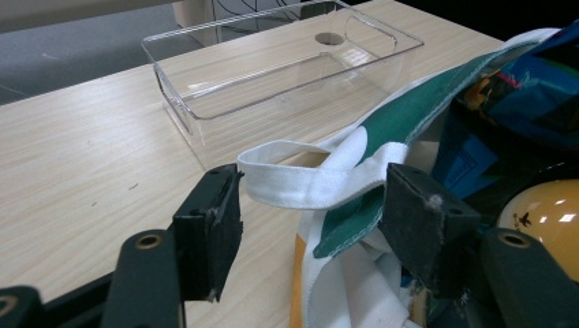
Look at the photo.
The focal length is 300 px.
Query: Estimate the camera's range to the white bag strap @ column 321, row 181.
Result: Roughly 0.151m from the viewpoint.
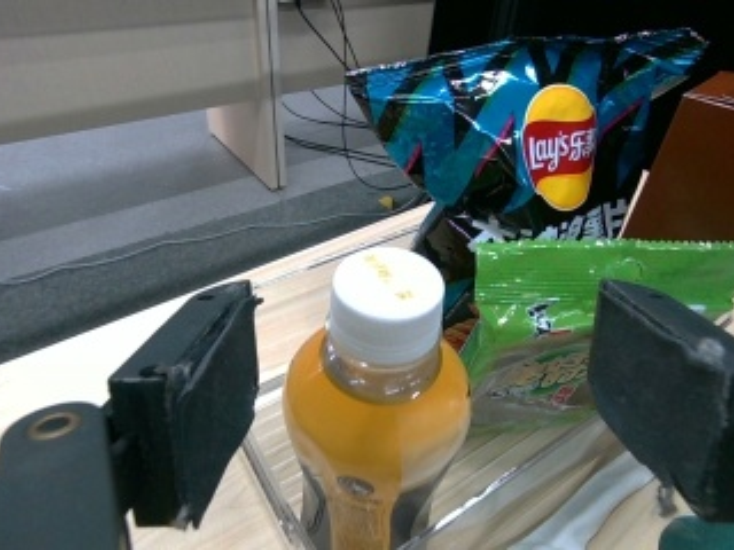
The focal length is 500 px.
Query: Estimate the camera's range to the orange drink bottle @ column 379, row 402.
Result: Roughly 0.135m from the viewpoint.
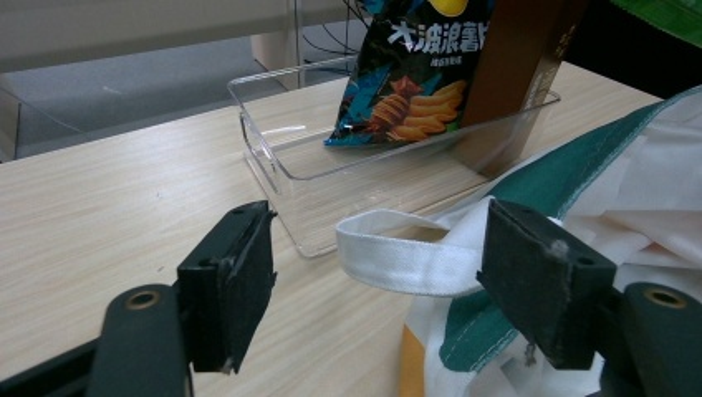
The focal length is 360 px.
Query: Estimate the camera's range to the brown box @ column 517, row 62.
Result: Roughly 0.277m from the viewpoint.
